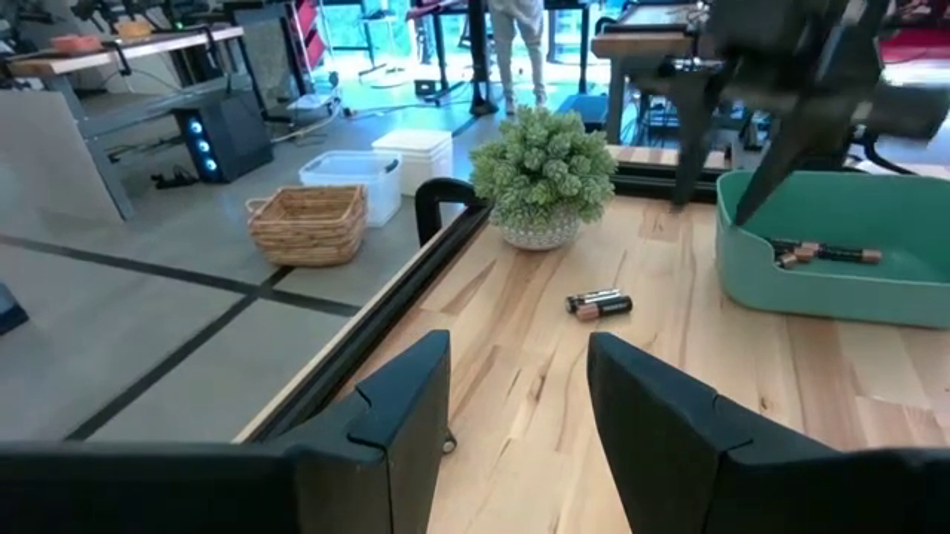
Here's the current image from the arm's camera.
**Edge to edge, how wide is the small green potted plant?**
134 mm

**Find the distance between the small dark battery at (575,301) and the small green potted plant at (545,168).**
128 mm

